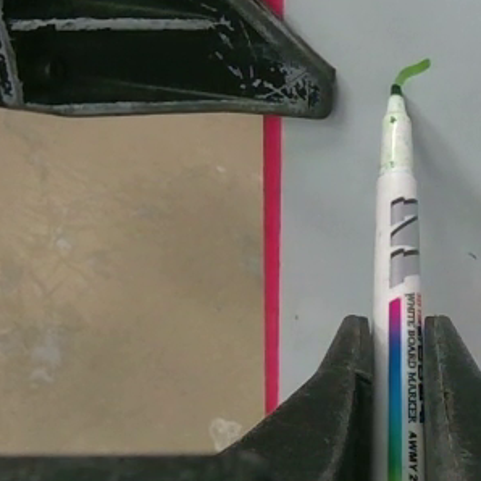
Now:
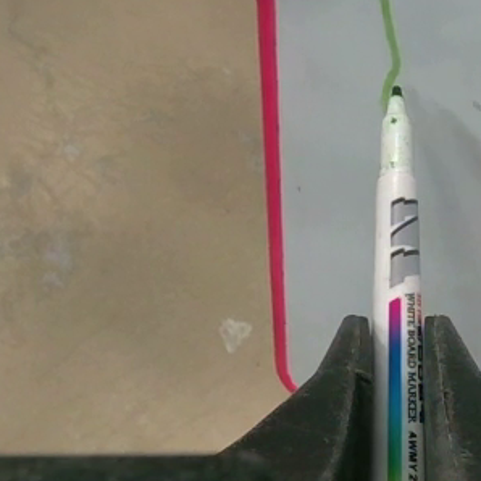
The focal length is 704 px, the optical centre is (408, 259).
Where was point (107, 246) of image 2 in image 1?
[97, 341]
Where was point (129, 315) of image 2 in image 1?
[118, 412]
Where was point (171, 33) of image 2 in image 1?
[167, 129]
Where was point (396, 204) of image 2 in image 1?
moved
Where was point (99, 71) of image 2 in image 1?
[94, 166]
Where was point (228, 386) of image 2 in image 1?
out of view
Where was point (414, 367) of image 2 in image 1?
on the gripper
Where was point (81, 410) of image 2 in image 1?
out of view
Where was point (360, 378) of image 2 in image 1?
on the gripper
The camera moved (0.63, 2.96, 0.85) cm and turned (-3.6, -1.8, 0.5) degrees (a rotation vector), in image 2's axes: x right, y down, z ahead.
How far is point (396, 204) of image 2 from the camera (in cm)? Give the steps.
Match in image 1: it moved, so can't triangulate
Estimated depth ≈ 16.0 cm
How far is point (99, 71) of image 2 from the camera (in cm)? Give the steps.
Match in image 1: (94, 166)
Lens distortion: small
Without the rotation = (94, 166) rotated by (3.6, 1.8, -0.5) degrees = (116, 125)
Disparity in y = 125 - 71 = 54 px
Pixels from centre = 125 - 259 = -134 px
Depth = (focal length * move down - pixels from centre * move ahead) / disparity = (704 * 2.96 - (-134) * 0.85) / 54 = (2083.84 - (-113.9)) / 54 = 2197.74 / 54 = 40.7 cm
